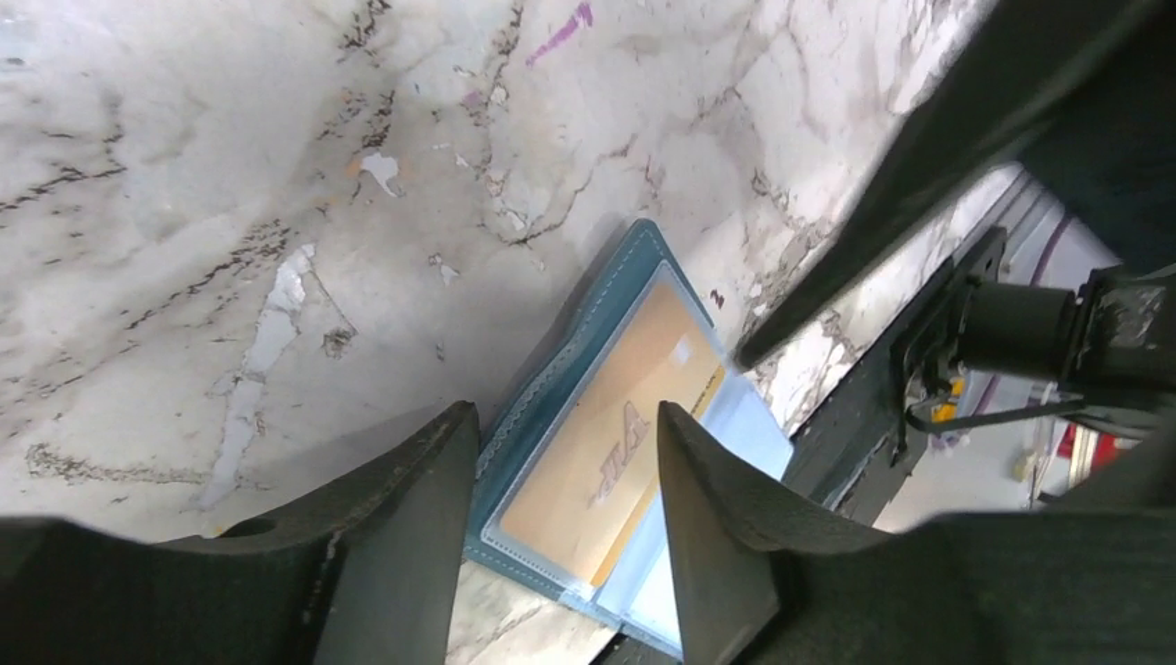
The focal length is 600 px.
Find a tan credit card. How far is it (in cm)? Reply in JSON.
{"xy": [577, 506], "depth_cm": 17.6}
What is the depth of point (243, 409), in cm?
11.6
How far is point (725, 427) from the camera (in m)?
0.223
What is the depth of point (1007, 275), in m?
0.492
